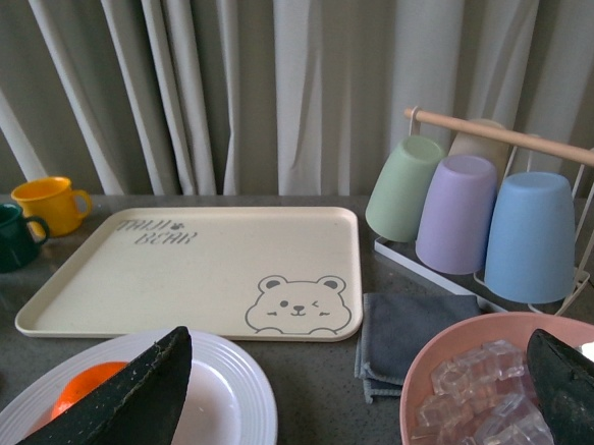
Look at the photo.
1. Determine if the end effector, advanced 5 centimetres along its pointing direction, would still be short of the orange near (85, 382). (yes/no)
Yes.
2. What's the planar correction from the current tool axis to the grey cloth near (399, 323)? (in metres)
Move 0.065 metres to the right and 0.200 metres down.
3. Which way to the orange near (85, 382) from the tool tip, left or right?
Easy: left.
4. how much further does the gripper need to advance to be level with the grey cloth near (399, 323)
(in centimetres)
The grey cloth near (399, 323) is 24.2 centimetres ahead.
